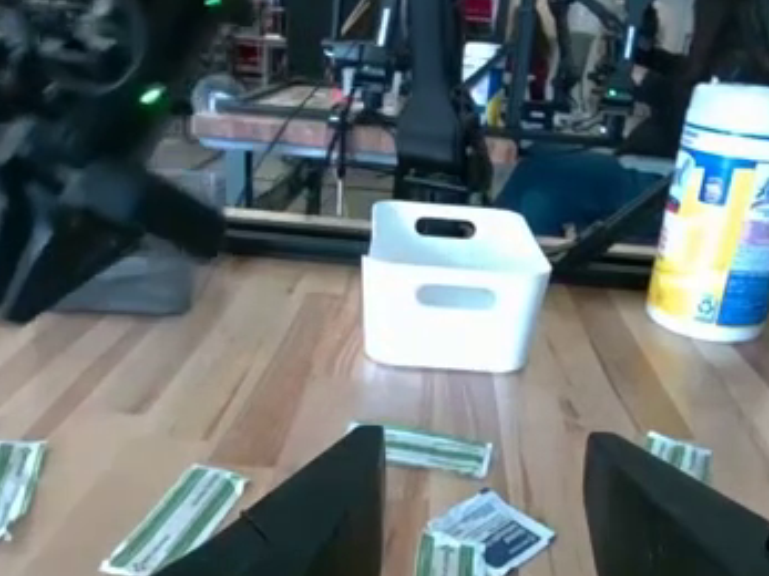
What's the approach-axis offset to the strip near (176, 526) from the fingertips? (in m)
about 0.207 m
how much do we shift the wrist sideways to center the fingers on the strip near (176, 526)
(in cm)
14.0 cm left
